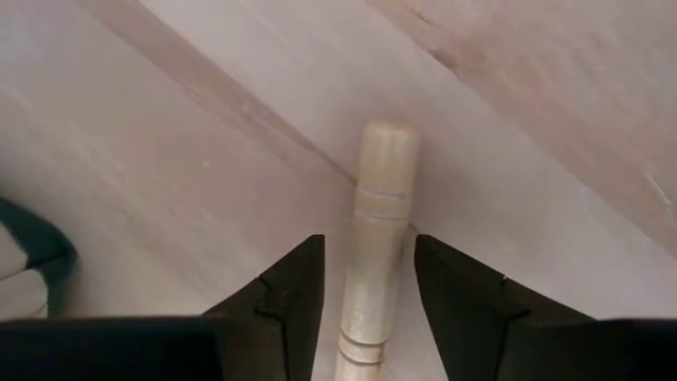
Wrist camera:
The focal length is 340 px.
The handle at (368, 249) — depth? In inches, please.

About 4.2 in.

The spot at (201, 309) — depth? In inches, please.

About 5.2 in.

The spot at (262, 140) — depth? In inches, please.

About 4.7 in.

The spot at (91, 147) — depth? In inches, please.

About 5.0 in.

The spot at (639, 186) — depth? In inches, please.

About 4.3 in.

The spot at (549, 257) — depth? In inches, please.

About 4.6 in.

